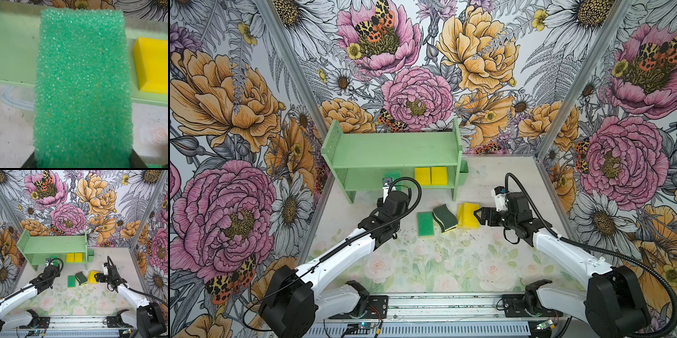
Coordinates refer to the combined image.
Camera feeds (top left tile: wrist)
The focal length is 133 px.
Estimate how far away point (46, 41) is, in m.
0.094
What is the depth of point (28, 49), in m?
0.227
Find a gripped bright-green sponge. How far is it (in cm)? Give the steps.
Position in the image: (82, 97)
Opposite edges: (35, 98), (130, 98)
Size in pixels = 130 - 35 = 95 px
True size: about 6.2 cm
Distance from the camera = focal length * true size / size in pixels = 133 * 6.2 / 95 = 8.7 cm
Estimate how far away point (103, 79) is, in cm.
8.8
